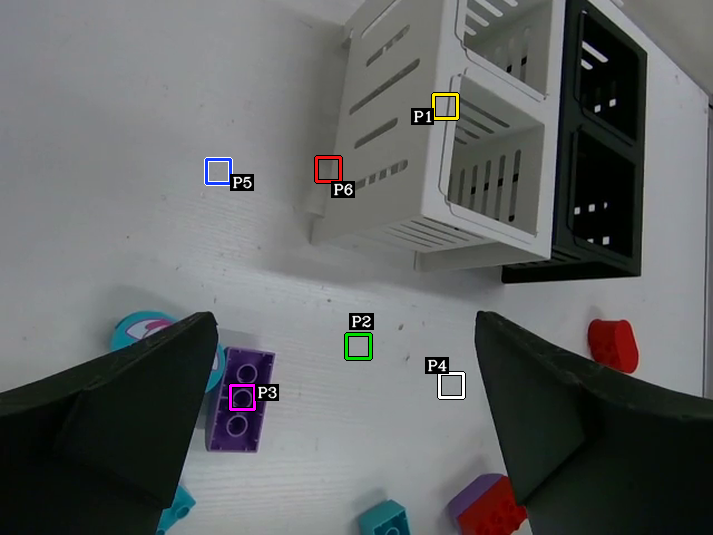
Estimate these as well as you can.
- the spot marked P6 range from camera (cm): 34.1
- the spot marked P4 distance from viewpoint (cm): 39.2
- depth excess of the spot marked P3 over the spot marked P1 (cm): 4.8
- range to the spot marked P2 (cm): 34.5
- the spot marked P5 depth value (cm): 29.7
